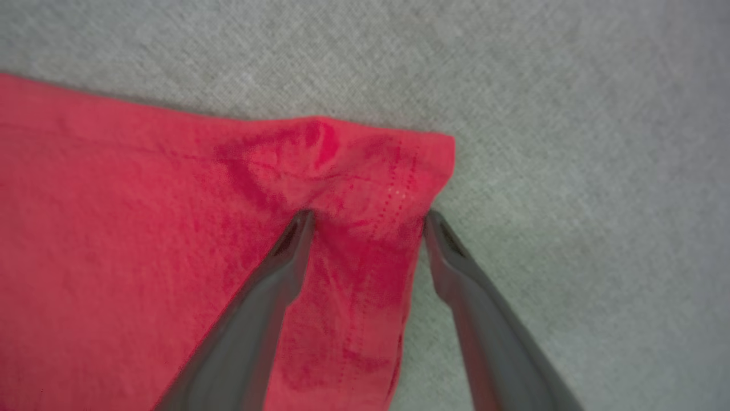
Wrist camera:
sensor-to-spot at 306,182 distance (m) = 0.088
the spot at 306,182 → the spot at 247,171 length (m) = 0.018
lens-to-spot at 408,164 distance (m) = 0.087
the spot at 567,22 range from camera (m) = 0.084
the spot at 425,124 z-depth (m) = 0.087
depth at the spot at 247,171 (m) = 0.086
range to the spot at 222,269 (m) = 0.095
